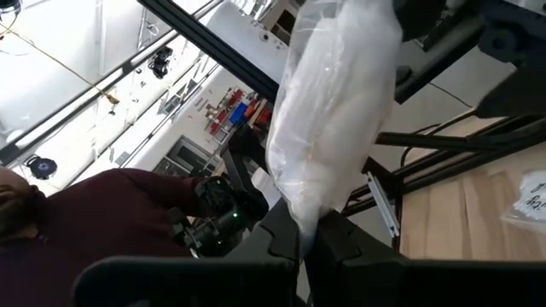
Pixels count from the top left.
distance camera to the spot at pixel (160, 79) ... 4.81 m
the spot at pixel (200, 101) z distance from camera ... 4.96 m
the spot at pixel (316, 150) z-depth ... 0.10 m
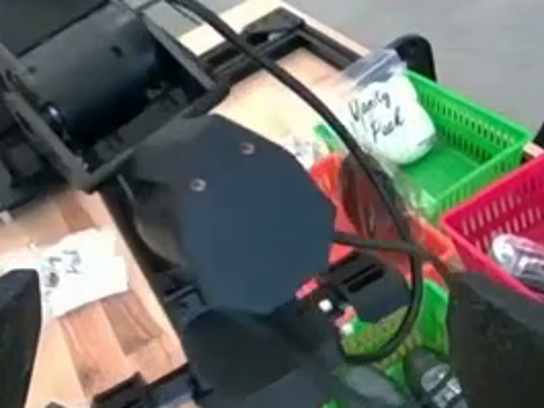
distance camera to the spot at pixel (208, 226) ... 0.25 m
the spot at pixel (140, 169) z distance from camera ... 0.27 m
the spot at pixel (87, 89) z-depth ... 0.29 m
